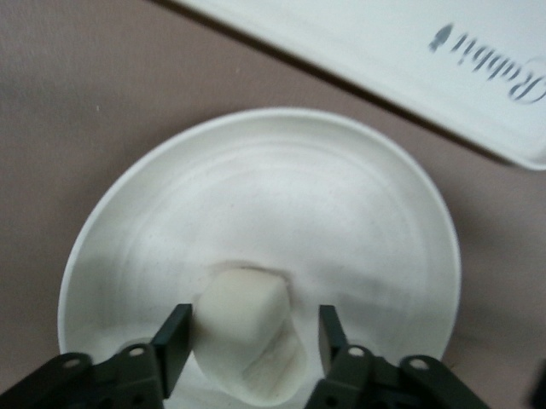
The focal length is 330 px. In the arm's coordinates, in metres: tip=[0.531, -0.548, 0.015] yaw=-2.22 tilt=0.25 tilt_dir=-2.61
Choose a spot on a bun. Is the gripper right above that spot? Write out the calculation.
Bun: pixel (244, 327)
Spot straight below the gripper: (254, 333)
Error right in the image ≈ -0.008 m
Error up in the image ≈ 0.017 m
Image right, in the arm's axes = (cos(yaw), sin(yaw)) = (cos(-2.22), sin(-2.22)) = (-0.605, -0.797)
Image up, in the arm's axes = (-sin(yaw), cos(yaw)) = (0.797, -0.605)
Move = error right * image right + error up * image up = -0.008 * (-0.605, -0.797) + 0.017 * (0.797, -0.605) = (0.018, -0.004) m
Target = tip + move = (0.531, -0.548) + (0.018, -0.004) = (0.549, -0.552) m
Distance to move = sqrt(0.018^2 + (-0.004)^2) = 0.018 m
Lined up (within 0.02 m)? 0.018 < 0.02, so yes
